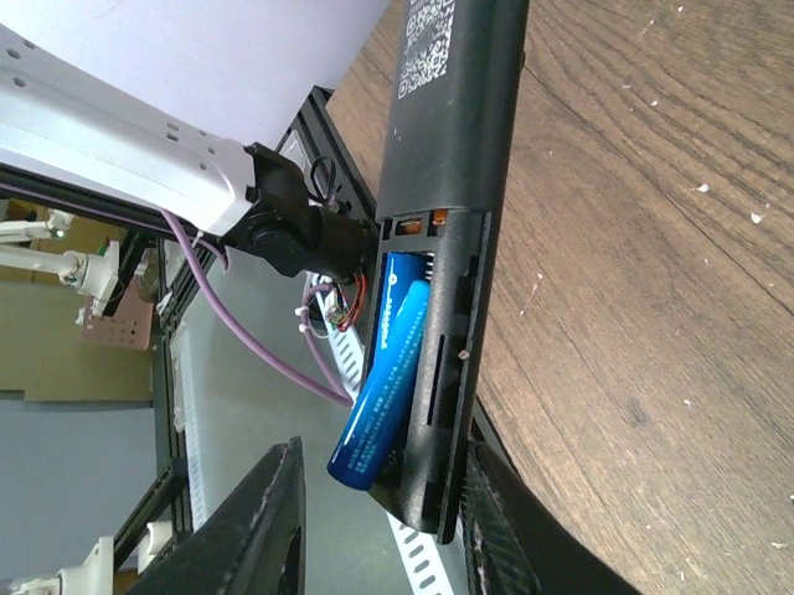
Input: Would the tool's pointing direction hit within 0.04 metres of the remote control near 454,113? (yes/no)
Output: No.
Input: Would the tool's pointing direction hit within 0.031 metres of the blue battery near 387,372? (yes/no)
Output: Yes.
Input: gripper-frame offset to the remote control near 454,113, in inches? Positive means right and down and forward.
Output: 0.4, -2.5, 1.1
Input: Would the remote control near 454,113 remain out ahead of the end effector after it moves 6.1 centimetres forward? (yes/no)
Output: No.
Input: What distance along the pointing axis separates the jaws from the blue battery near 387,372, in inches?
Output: 0.4
